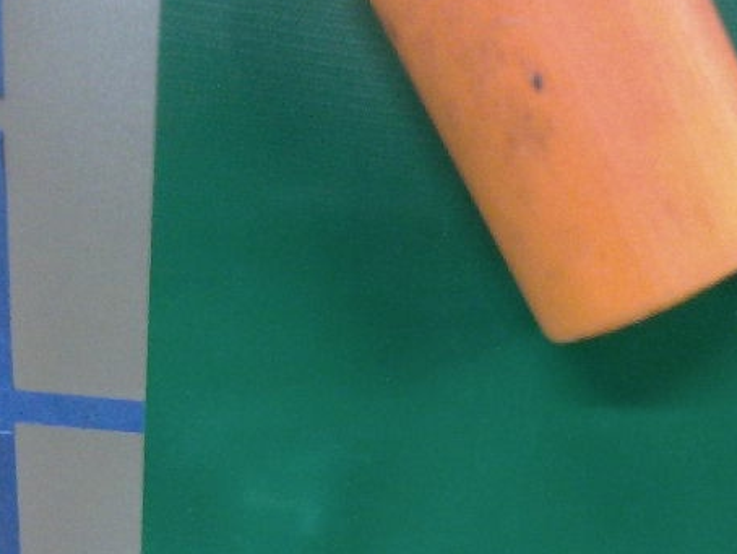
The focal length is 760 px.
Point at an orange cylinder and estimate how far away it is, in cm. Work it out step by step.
Pixel: (603, 127)
Opposite edges: (463, 175), (726, 37)
Span in pixels = √((726 - 463)² + (175 - 37)²) = 297 px
Actual span ≈ 4.8 cm
Distance = focal length × actual span / span in pixels = 760 × 4.8 / 297 = 12.3 cm
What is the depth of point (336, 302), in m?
0.145
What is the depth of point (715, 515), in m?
0.152
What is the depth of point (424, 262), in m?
0.144
